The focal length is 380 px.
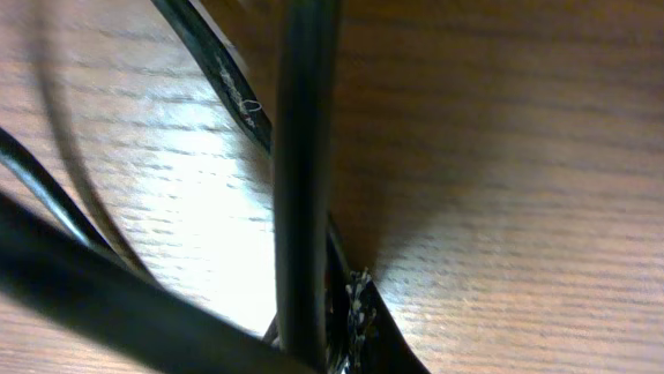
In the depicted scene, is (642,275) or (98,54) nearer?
(98,54)

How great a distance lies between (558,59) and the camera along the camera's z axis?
2.57 inches

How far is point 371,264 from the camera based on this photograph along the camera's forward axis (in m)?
0.092

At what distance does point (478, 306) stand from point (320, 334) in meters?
0.047

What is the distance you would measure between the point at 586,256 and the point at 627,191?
18mm

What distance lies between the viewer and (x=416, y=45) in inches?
2.56

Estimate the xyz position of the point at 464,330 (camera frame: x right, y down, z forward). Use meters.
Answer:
(0.036, 0.039, 0.103)

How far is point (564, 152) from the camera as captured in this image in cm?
7.5

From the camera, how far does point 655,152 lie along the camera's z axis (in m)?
0.074

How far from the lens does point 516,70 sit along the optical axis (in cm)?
6.7

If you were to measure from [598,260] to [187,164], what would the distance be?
97mm

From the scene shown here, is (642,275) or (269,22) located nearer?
(269,22)

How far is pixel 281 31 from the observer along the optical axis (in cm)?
6.4

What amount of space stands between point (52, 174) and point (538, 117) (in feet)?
0.339

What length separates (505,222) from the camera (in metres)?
0.084

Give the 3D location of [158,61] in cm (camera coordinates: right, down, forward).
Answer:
(-3.2, -2.3, 6.8)

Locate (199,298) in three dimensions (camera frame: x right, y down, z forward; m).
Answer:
(-0.036, 0.030, 0.102)

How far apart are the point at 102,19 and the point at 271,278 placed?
67 mm

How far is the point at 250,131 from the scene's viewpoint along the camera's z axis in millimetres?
75

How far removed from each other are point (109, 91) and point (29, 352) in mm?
102
